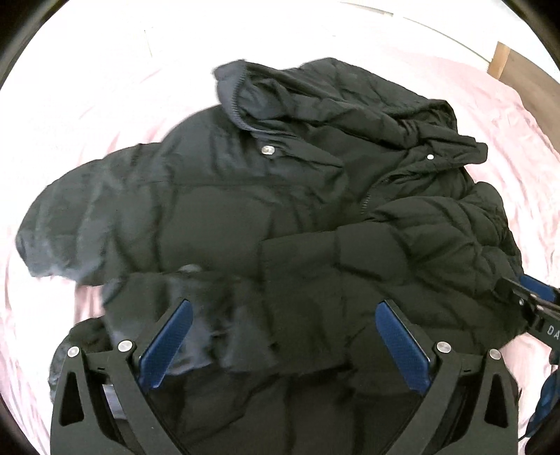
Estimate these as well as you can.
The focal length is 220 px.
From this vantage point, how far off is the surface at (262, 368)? It's 14 cm away.
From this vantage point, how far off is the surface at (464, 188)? It's 21 cm away.
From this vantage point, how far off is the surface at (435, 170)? It's 22 cm away.
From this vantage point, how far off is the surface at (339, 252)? It's 16 cm away.
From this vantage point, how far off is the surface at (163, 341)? It's 7 cm away.
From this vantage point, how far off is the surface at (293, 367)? It's 14 cm away.
